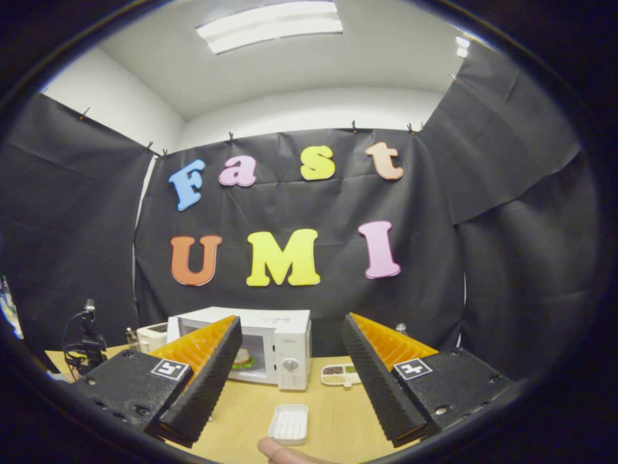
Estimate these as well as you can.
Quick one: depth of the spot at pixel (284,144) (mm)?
That's 1166 mm.

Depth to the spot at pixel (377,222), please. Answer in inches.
Roughly 39 in.

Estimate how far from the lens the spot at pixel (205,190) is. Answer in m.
It's 1.10 m away.

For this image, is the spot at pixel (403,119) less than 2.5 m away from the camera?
yep

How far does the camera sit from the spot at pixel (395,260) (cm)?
The camera is 91 cm from the spot at pixel (395,260).

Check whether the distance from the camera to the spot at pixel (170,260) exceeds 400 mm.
yep

